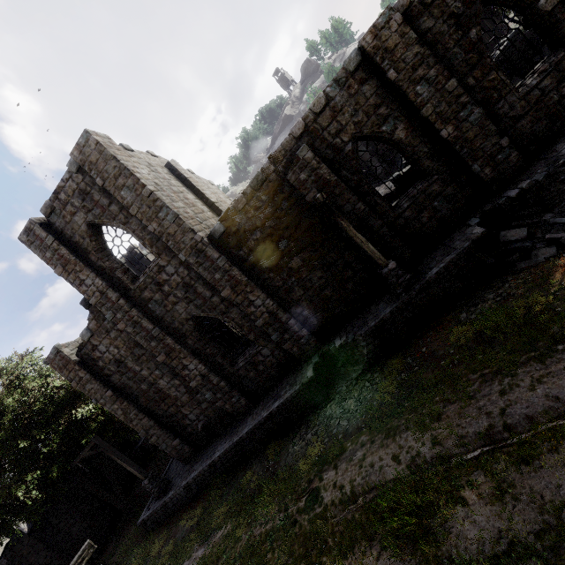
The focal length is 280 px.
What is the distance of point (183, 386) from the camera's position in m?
14.2

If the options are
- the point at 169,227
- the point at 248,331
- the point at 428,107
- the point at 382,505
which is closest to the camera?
the point at 382,505

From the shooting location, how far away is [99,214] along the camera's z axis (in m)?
12.0

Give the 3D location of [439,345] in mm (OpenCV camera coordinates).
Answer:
(4949, 1993, 8922)

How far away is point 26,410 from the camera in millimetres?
15117

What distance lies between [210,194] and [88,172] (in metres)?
6.63

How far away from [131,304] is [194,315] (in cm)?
287

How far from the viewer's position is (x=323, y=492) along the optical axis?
319 inches

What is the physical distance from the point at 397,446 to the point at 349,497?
1.84 meters

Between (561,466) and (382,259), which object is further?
(382,259)

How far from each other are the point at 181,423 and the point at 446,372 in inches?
520

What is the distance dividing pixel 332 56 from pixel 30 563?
99396 millimetres

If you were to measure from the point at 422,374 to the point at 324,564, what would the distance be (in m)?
5.38

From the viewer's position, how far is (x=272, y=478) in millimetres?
10406

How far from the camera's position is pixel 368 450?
26.1ft

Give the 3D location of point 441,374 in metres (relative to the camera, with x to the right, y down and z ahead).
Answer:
(4.44, 2.57, 7.88)

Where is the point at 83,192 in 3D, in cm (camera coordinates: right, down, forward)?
(-835, -376, 1184)

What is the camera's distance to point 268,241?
1170 centimetres

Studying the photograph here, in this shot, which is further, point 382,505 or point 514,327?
point 514,327

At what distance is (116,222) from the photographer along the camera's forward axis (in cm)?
1206

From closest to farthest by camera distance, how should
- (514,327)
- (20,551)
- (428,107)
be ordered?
(514,327) → (428,107) → (20,551)

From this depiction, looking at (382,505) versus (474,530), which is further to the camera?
(382,505)

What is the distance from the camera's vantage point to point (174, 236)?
11.7m
